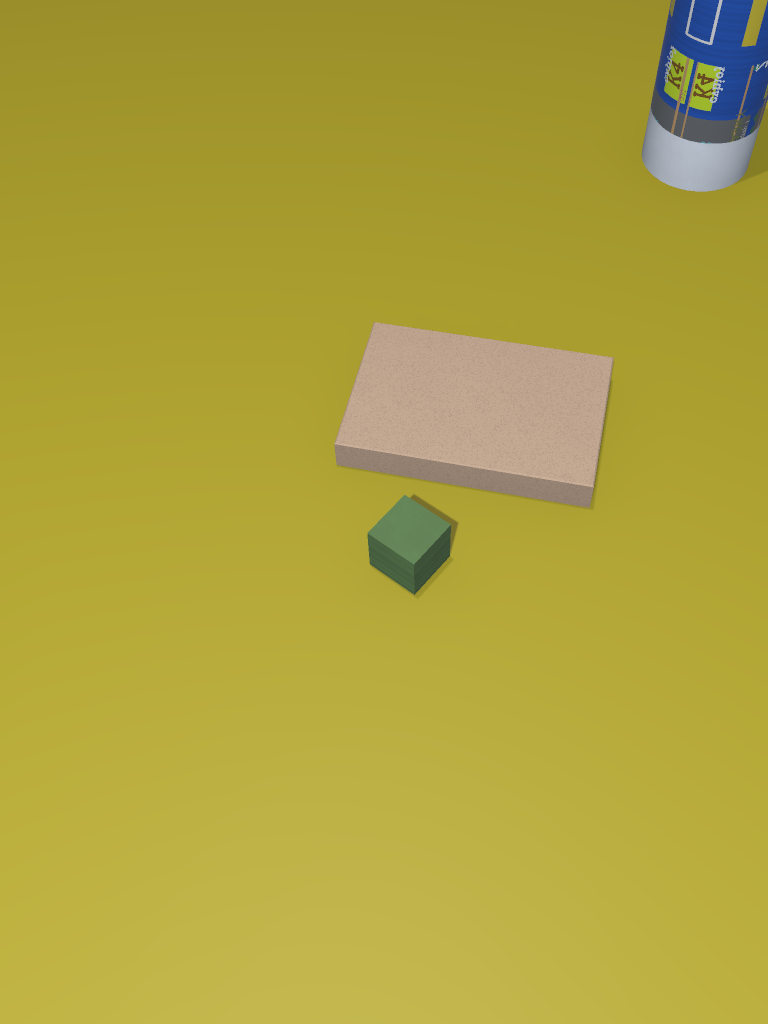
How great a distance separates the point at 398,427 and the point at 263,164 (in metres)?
0.285

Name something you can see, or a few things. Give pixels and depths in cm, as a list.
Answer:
- box [477,413]: 63.2 cm

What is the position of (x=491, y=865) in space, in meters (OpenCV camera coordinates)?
(0.050, 0.165, 0.507)

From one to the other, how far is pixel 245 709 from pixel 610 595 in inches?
7.99

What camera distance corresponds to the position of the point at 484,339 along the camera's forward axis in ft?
2.182

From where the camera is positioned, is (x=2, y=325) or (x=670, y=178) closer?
(x=2, y=325)

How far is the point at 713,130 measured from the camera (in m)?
0.725

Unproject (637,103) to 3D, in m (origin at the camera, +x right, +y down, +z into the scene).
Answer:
(0.193, -0.310, 0.826)

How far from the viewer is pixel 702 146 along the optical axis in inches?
29.02

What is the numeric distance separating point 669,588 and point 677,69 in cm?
35.2

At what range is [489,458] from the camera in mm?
614

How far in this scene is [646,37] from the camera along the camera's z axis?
34.39 inches

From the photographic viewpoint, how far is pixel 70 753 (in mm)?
545

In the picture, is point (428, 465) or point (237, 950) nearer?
point (237, 950)

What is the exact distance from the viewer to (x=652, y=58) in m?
0.857

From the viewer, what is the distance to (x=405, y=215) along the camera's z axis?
763 mm

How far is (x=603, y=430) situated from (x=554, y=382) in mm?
42

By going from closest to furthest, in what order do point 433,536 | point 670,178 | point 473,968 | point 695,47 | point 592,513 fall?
point 473,968
point 433,536
point 592,513
point 695,47
point 670,178
